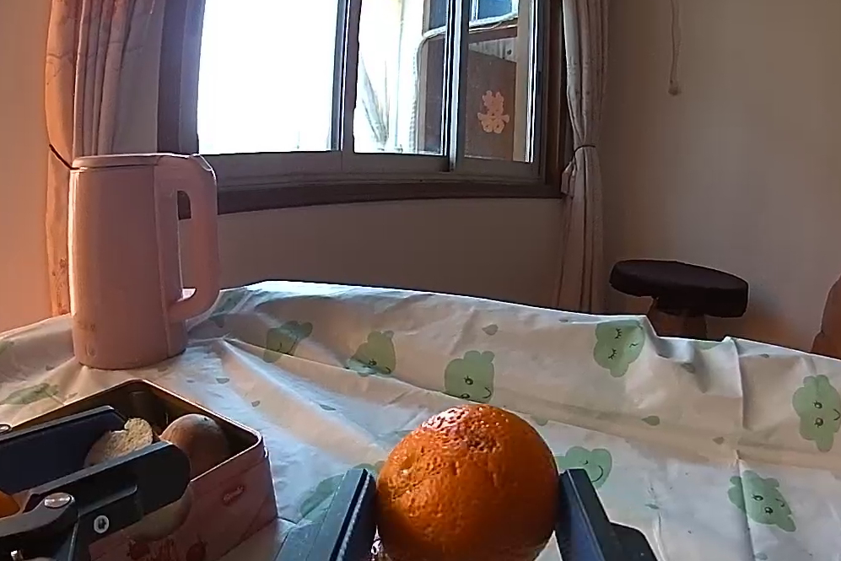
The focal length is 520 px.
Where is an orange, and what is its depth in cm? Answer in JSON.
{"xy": [466, 491], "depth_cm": 10.2}
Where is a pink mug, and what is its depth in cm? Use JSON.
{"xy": [129, 304], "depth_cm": 43.9}
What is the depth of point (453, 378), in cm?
42.7
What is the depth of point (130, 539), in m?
0.179
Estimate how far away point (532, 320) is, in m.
0.444
